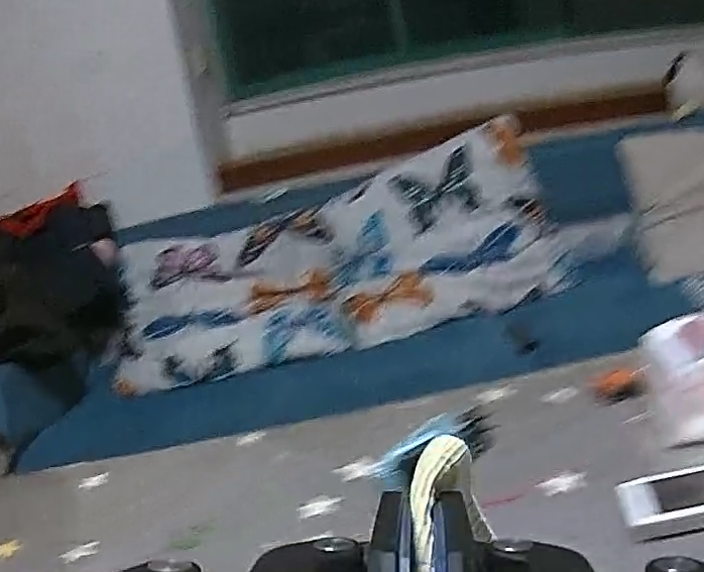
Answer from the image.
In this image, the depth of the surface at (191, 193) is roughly 217.7 cm.
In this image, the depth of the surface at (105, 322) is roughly 188.9 cm.
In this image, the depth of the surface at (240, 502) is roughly 50.4 cm.
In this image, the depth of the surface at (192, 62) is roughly 222.1 cm.
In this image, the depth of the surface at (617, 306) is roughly 167.5 cm.
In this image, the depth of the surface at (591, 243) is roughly 195.5 cm.
